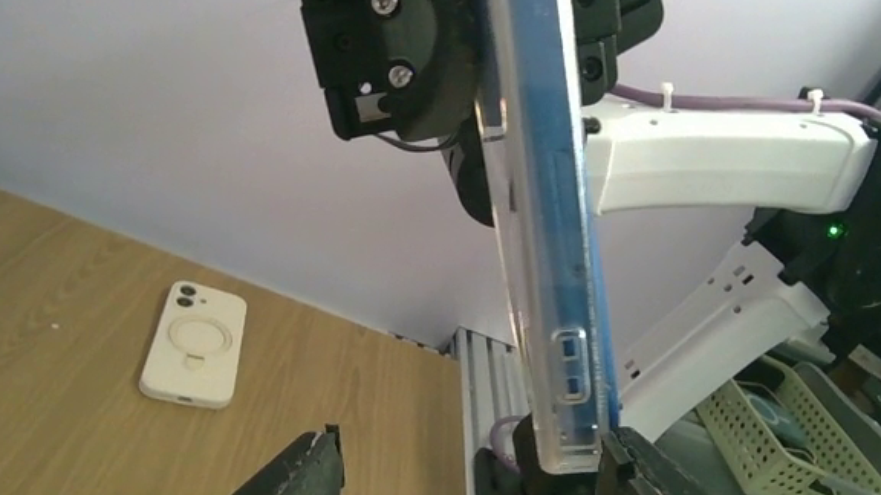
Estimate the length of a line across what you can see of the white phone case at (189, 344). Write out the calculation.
Actual size: about 7.4 cm
Endpoints: (154, 334), (237, 358)
Size in pixels = sqrt((237 - 154)^2 + (358 - 334)^2) = 86 px
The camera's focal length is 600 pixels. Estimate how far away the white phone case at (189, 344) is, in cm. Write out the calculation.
Distance = focal length * actual size / size in pixels = 600 * 7.4 / 86 = 51.6 cm
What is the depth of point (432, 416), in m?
0.635
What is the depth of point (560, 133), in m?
0.086
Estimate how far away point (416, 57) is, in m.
0.175
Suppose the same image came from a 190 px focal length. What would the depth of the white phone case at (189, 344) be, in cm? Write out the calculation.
Distance = focal length * actual size / size in pixels = 190 * 7.4 / 86 = 16.3 cm
